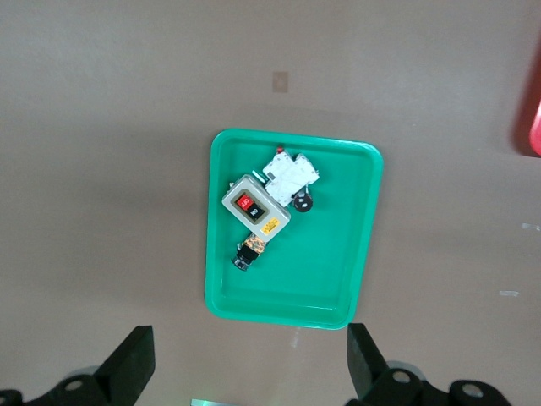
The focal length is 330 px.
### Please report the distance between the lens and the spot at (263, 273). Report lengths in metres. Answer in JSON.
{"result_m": 0.586}

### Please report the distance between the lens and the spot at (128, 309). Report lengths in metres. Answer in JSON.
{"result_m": 0.624}

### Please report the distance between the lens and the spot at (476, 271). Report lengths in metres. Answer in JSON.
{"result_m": 0.569}

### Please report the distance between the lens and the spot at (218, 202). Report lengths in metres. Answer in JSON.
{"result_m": 0.521}

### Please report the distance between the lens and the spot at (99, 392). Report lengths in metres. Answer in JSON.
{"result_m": 0.100}

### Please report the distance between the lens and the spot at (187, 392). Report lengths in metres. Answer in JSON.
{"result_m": 0.677}

